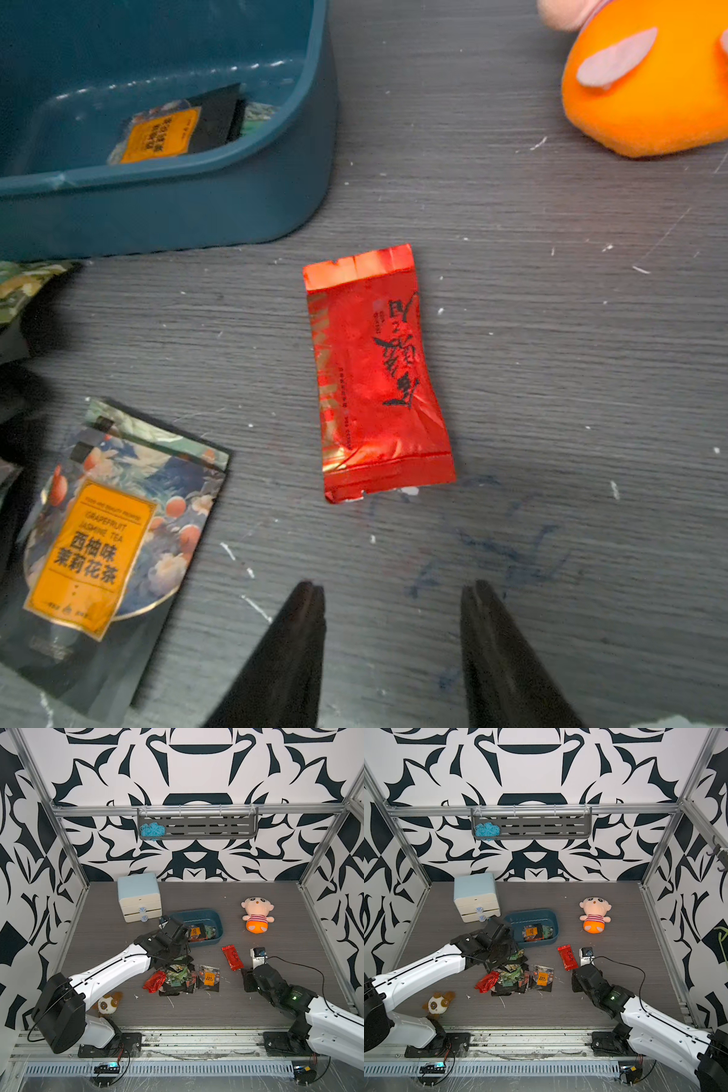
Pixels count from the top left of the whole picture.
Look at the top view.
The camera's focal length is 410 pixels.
- Figure out the three-component gripper-frame offset to the plush doll located at (683, 82). Roughly is fine.
- That's 0.11 metres right, 0.11 metres up and 0.13 metres forward.
